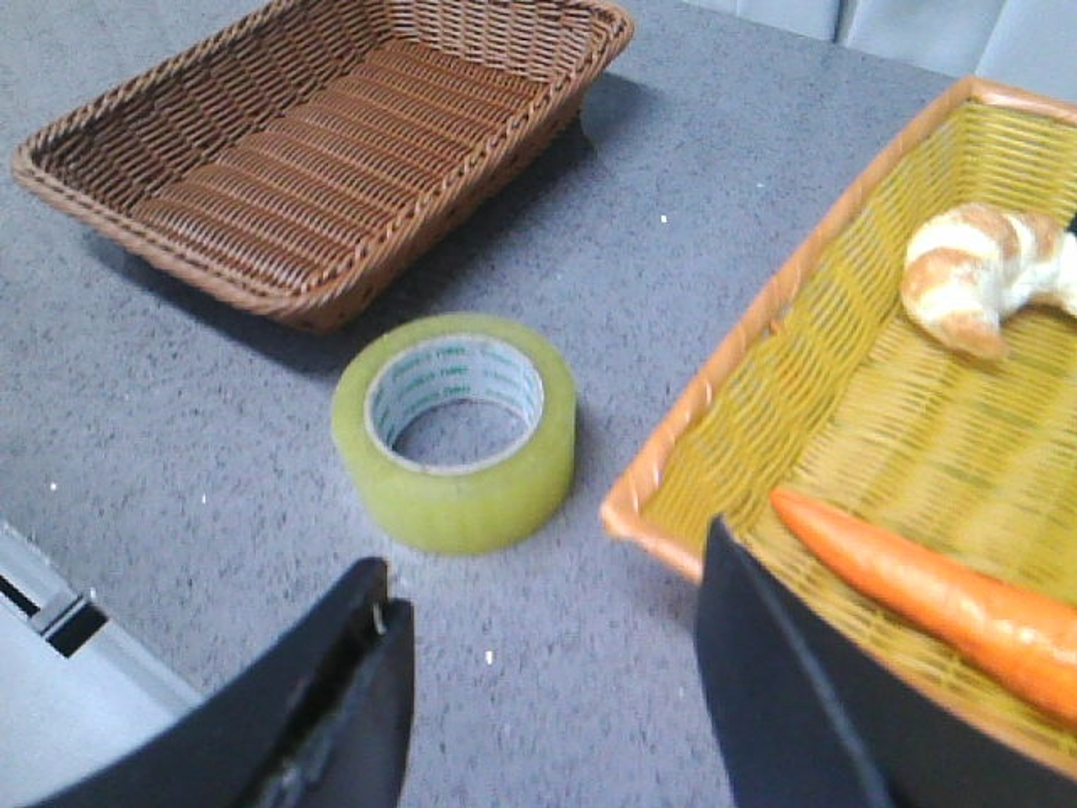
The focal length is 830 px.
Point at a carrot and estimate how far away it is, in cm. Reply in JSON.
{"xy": [1015, 632], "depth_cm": 29.3}
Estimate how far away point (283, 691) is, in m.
0.079
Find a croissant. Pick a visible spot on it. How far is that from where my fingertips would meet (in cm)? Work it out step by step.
Where the fingertips would meet: at (554, 611), depth ≈ 11.7 cm
Croissant: at (981, 260), depth ≈ 41.2 cm
Ahead = object depth - fingertip depth = 41.2 - 11.7 = 29.5 cm
Right of the fingertips ≈ 21.8 cm
Down from the fingertips ≈ -9.3 cm
Straight-line distance = √(ahead² + right² + down²) = √(29.5² + 21.8² + (-9.3)²) = 37.8 cm
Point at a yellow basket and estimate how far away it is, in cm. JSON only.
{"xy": [825, 396], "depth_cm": 40.5}
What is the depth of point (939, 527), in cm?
36.4
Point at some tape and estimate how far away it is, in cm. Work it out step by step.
Location: (480, 505)
Edges: (334, 433), (574, 433)
Span in pixels = 574 - 334 = 240 px
Physical span ≈ 10.7 cm
Depth = focal length × physical span / span in pixels = 830 × 10.7 / 240 = 37.0 cm
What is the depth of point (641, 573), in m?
0.369
